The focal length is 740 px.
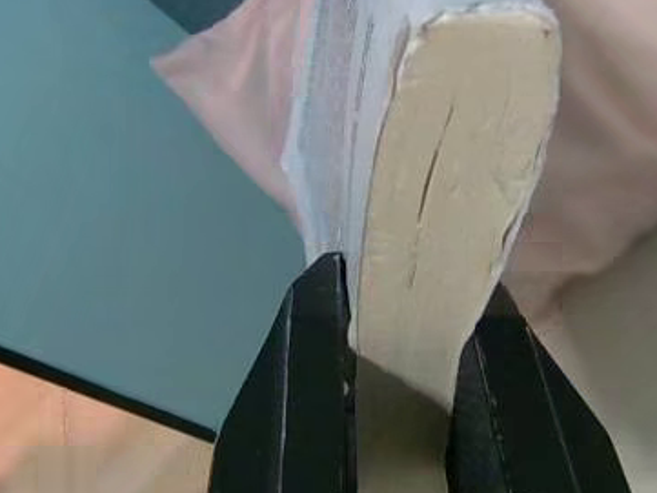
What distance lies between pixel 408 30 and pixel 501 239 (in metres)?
0.022

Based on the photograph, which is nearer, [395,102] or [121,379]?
[395,102]

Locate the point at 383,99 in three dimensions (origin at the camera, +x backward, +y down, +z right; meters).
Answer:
(-0.067, -0.014, 0.005)

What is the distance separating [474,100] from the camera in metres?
0.064

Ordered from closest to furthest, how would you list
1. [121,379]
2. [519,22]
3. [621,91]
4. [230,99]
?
1. [519,22]
2. [621,91]
3. [230,99]
4. [121,379]

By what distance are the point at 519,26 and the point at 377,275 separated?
0.027 m

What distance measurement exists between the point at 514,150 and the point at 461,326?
2.0 cm

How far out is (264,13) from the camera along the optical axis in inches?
17.45

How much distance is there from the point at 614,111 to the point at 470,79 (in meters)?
0.274

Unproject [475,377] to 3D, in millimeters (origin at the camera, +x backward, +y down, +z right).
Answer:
(-78, 13, 15)

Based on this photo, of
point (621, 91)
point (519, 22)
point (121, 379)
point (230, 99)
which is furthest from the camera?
point (121, 379)

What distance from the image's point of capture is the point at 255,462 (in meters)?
0.069

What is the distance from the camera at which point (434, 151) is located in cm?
6.7

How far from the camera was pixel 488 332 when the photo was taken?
8.0 cm

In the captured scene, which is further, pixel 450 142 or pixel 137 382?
pixel 137 382

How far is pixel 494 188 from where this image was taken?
0.223ft

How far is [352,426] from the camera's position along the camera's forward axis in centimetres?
7.2

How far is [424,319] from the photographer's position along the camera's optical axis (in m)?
0.075

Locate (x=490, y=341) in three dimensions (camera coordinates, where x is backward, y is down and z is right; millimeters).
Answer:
(-79, 10, 17)

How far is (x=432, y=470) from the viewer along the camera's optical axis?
86 mm

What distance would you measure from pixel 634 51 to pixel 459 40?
27.7 cm

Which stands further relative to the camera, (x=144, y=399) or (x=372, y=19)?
(x=144, y=399)
